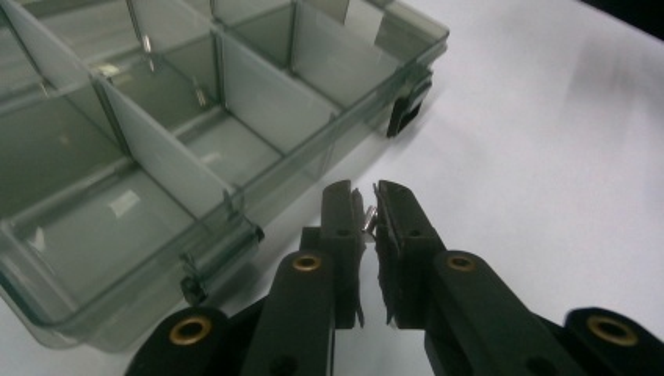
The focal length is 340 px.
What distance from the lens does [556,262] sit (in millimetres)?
159

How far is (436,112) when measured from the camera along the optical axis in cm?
20.3

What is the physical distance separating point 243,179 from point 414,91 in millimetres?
88

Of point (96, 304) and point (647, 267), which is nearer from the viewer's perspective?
point (96, 304)

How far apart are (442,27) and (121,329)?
0.19 metres

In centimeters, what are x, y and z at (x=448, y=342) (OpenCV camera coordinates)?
(2.2, 3.0, 6.5)

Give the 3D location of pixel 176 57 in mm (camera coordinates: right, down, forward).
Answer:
(-59, -50, 128)

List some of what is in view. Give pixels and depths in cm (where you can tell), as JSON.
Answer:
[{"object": "black latch", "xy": [407, 110], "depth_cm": 16.2}, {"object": "small metal pin", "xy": [370, 220]}]

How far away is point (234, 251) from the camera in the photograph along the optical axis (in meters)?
0.10

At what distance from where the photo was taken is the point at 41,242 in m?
0.12

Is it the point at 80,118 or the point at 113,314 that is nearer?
the point at 113,314

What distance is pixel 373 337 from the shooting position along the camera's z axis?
0.12m

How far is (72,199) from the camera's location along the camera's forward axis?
0.12m

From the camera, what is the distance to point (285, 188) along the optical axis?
0.12 metres

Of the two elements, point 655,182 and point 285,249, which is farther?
point 655,182

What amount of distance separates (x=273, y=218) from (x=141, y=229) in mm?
48

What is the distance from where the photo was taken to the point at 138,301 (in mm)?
85

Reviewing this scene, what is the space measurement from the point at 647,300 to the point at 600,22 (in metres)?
0.31
